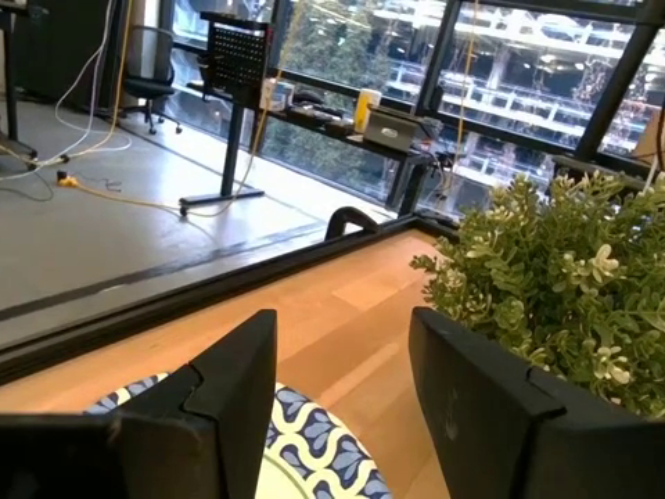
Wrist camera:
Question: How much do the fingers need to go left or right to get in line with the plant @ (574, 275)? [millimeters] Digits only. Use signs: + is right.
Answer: 130

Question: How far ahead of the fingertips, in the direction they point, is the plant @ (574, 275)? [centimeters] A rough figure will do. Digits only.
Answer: 12

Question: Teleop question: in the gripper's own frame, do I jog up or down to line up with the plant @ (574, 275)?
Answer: down

